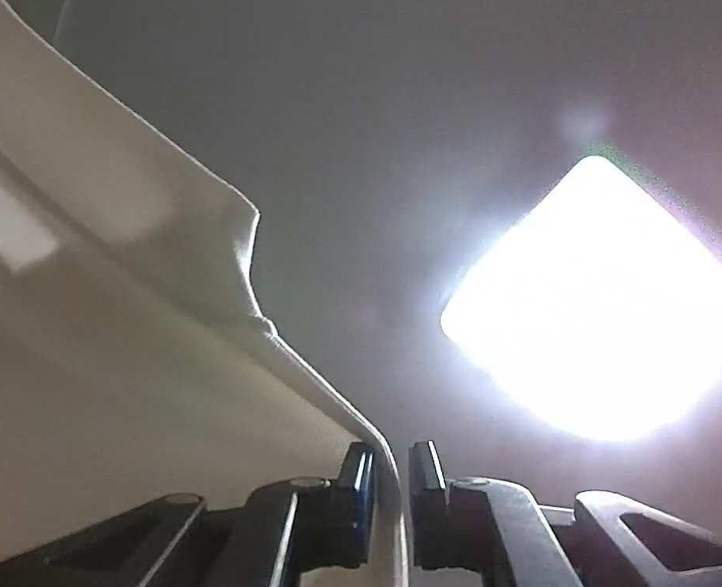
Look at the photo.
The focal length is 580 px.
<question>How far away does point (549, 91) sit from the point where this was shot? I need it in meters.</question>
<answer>0.857m</answer>
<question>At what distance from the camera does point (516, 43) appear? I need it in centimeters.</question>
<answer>84.1cm</answer>
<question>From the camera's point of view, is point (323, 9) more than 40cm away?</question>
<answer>yes</answer>
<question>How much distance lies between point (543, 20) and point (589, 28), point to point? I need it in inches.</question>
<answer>2.9in</answer>
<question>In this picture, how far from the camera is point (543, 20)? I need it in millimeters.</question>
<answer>806mm</answer>
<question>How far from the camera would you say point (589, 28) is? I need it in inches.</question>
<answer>30.8in</answer>
